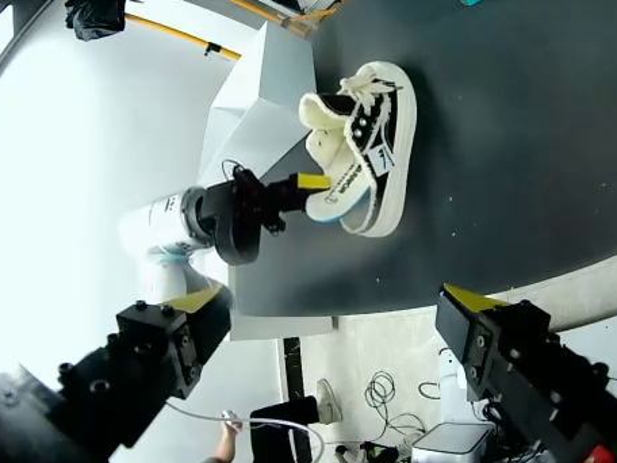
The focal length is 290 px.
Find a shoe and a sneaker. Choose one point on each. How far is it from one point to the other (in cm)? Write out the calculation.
Shoe: at (328, 406), depth ≈ 122.9 cm
Sneaker: at (361, 138), depth ≈ 33.0 cm
Offset across the image ≈ 122.9 cm
Depth offset = 122.9 - 33.0 = 89.9 cm
Straight-line distance = √(offset across the image² + depth offset²) = √(122.9² + 89.9²) = 152.3 cm
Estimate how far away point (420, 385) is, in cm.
96.5
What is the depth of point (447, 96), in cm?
34.1
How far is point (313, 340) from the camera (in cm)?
152.9
